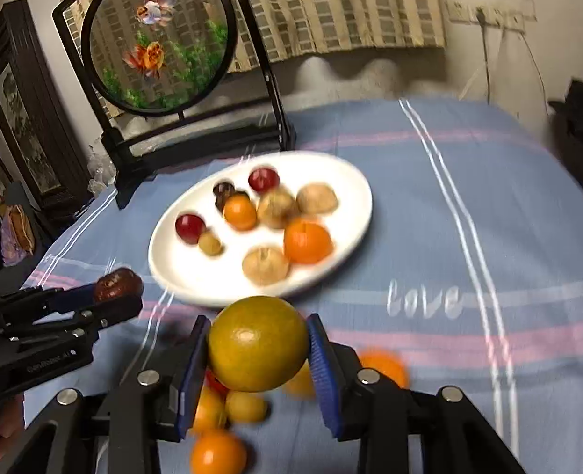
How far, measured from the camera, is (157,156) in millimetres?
505

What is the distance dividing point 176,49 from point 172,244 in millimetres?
318

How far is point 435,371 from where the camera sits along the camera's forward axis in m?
0.167

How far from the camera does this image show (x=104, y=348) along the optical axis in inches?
9.43

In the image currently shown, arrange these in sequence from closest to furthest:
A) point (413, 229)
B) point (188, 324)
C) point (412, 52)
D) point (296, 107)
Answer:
1. point (188, 324)
2. point (413, 229)
3. point (412, 52)
4. point (296, 107)

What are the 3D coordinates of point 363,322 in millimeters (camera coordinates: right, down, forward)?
(57, 66, 213)

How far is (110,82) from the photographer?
1.294ft

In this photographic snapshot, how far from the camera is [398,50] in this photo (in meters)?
0.805

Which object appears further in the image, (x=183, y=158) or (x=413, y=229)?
(x=183, y=158)

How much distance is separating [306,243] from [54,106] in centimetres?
161.0

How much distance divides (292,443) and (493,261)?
22.1cm

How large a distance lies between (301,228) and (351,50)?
0.906m

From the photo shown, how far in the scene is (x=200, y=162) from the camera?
53.6cm

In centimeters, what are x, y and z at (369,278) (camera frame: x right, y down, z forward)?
(6.8, 3.5, 24.3)

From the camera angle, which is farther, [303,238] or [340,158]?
[340,158]

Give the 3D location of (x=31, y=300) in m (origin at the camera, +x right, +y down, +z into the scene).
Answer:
(-0.185, 0.044, 0.139)

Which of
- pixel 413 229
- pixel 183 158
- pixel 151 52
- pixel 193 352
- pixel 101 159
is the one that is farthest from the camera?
pixel 101 159

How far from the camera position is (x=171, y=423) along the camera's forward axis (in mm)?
56

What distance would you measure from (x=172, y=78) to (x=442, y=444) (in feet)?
1.729

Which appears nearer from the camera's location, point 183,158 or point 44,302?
point 44,302

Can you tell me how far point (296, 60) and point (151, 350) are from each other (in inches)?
40.13

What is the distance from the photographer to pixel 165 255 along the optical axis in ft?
1.008

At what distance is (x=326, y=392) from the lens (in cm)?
7.4
